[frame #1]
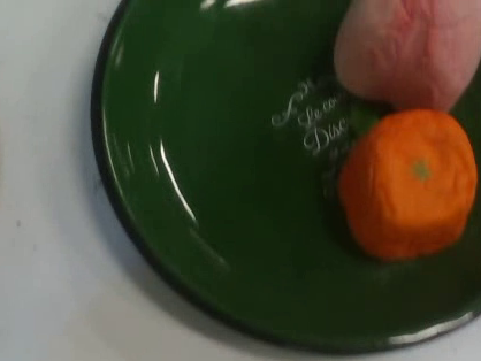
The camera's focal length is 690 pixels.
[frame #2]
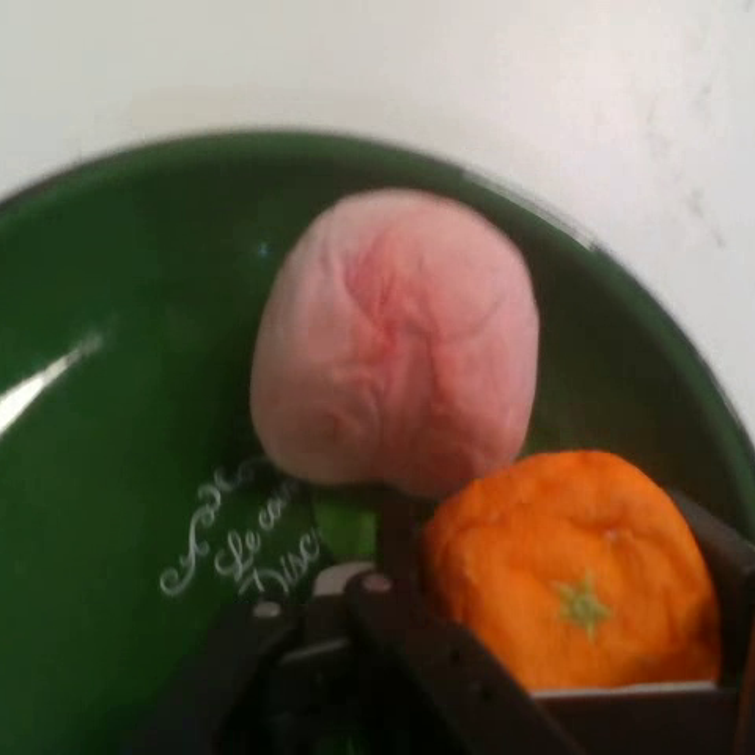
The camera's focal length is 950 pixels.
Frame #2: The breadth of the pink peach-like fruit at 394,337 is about 63 mm.
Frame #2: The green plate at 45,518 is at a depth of 229 mm.
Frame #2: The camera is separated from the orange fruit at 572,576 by 148 mm.
